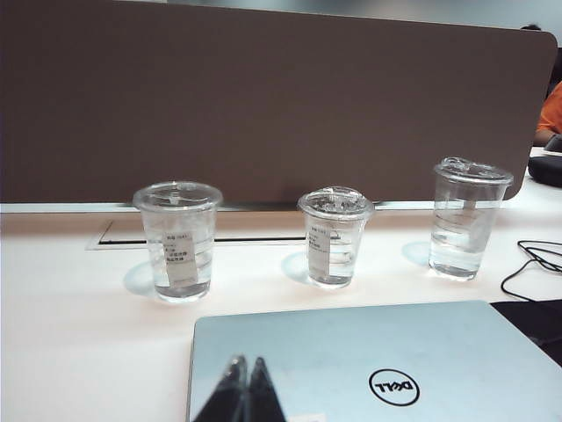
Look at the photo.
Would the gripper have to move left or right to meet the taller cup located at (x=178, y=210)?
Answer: Should be left.
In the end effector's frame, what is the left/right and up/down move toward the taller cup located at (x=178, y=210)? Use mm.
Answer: Move the gripper 109 millimeters left and 122 millimeters down.
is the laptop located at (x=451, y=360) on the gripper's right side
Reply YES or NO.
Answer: YES
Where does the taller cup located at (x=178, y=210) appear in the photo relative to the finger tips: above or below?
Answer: In the photo, the taller cup located at (x=178, y=210) is above the finger tips.
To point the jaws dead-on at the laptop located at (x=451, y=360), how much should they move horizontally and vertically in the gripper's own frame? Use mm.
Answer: Aligning the claw with the laptop located at (x=451, y=360) in gripper coordinates takes 156 millimeters right and 215 millimeters down.
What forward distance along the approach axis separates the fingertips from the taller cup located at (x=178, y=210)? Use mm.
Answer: Around 300 millimeters forward.
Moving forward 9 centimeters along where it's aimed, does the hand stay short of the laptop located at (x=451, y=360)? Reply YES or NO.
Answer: YES
